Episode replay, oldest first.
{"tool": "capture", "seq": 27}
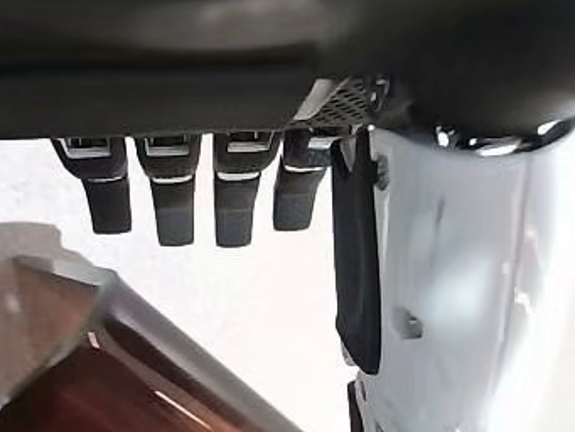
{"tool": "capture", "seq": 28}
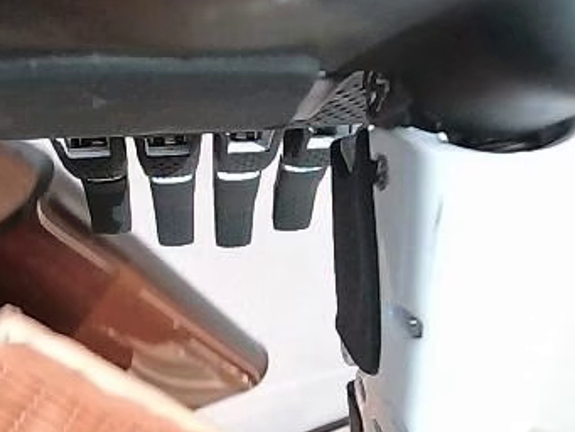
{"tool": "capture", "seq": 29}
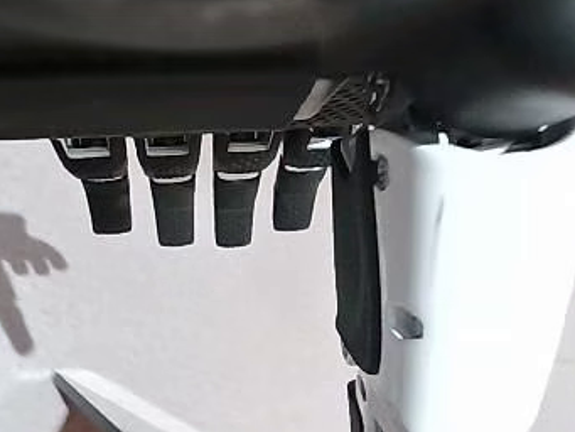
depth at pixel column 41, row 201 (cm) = 60.8
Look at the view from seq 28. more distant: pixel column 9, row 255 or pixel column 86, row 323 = pixel column 86, row 323
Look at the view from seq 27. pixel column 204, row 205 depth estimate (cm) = 66.8
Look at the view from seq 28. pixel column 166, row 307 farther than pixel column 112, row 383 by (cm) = 9.7
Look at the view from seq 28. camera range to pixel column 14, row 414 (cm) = 31.2
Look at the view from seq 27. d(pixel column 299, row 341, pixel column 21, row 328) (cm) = 36.1
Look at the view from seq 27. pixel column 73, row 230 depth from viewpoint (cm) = 56.9
